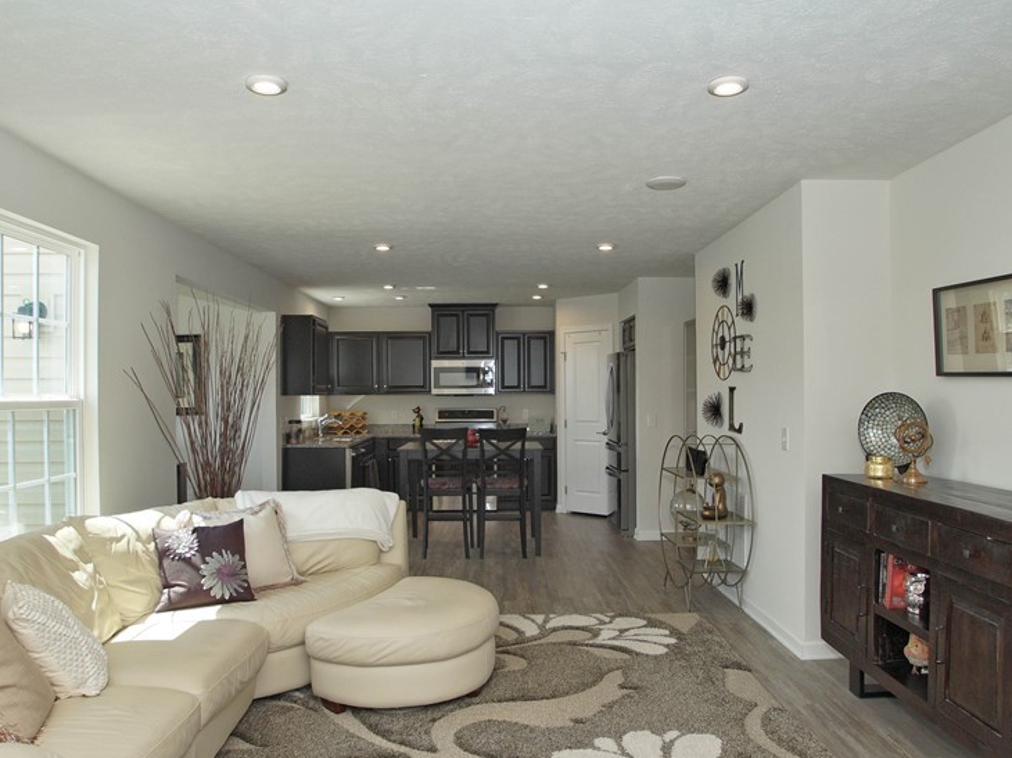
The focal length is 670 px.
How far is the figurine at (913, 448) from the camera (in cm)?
292.5
